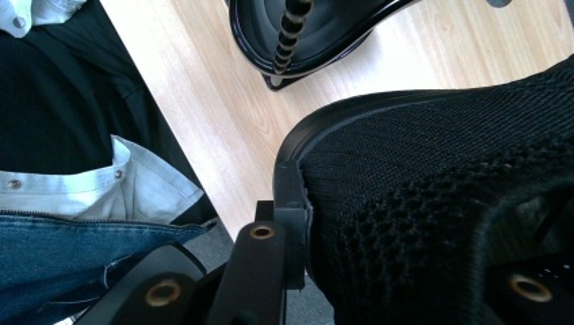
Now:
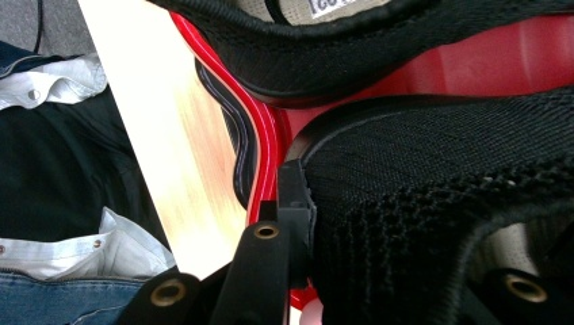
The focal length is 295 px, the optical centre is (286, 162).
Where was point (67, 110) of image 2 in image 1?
[58, 32]
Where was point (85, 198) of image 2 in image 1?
[89, 120]
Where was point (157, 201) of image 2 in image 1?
[164, 109]
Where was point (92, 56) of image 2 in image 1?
out of view
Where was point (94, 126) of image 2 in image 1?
[89, 49]
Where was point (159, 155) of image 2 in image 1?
[156, 54]
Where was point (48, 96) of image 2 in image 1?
[33, 20]
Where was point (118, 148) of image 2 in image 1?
[118, 70]
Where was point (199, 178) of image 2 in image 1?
[206, 74]
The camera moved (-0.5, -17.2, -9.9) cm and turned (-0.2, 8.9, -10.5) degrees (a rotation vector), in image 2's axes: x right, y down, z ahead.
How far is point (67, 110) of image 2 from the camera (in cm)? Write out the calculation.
In image 1: (58, 32)
Lens distortion: small
Corrected for the turn = (58, 32) rotated by (0.2, -8.9, 10.5) degrees = (8, -38)
Disparity in y = -38 - 110 = -148 px
Pixels from centre = -38 - 162 = -200 px
Depth = (focal length × move down - pixels from centre × move ahead) / disparity = (295 × (-17.2) - (-200) × (-9.9)) / (-148) = (-5074 - 1980) / (-148) = -7054 / (-148) = 47.7 cm
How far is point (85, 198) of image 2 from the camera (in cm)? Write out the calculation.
In image 1: (89, 120)
Lens distortion: small
Corrected for the turn = (89, 120) rotated by (0.2, -8.9, 10.5) degrees = (28, 69)
Disparity in y = 69 - 198 = -129 px
Pixels from centre = 69 - 162 = -93 px
Depth = (focal length × move down - pixels from centre × move ahead) / disparity = (295 × (-17.2) - (-93) × (-9.9)) / (-129) = (-5074 - 920.7) / (-129) = -5994.7 / (-129) = 46.5 cm
